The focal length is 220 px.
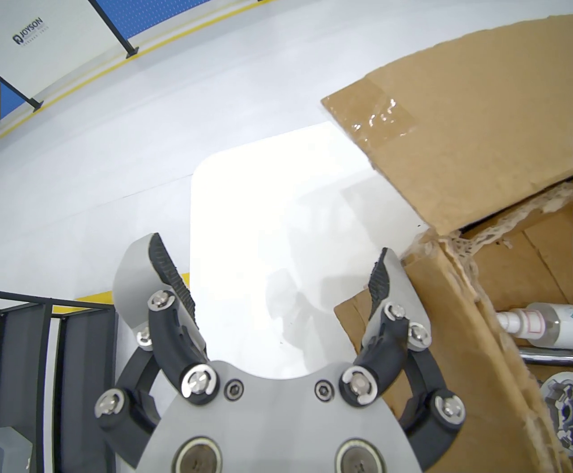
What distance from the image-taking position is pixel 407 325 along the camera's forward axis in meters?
0.09

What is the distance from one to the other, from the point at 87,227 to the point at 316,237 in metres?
1.65

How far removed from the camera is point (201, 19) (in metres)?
1.94

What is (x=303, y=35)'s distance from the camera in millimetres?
1491

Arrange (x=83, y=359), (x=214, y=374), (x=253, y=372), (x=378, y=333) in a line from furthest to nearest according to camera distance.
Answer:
1. (x=83, y=359)
2. (x=253, y=372)
3. (x=378, y=333)
4. (x=214, y=374)

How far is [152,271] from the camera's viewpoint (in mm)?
84

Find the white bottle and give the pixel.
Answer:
(544, 324)

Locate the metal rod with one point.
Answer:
(544, 355)

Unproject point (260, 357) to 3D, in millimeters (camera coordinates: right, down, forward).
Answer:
(-19, 127, 231)

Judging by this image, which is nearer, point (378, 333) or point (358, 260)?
point (378, 333)

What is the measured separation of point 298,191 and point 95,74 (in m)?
3.14

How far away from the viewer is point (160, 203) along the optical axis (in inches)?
49.04

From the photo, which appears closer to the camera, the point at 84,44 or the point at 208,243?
the point at 208,243

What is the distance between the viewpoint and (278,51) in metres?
1.48

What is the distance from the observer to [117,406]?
6.1cm

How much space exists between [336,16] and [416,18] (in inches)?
22.00

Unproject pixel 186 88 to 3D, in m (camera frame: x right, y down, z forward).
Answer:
(-0.694, -1.160, 1.580)

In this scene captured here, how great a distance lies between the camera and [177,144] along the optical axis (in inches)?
54.56

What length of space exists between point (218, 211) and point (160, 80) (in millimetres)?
2092
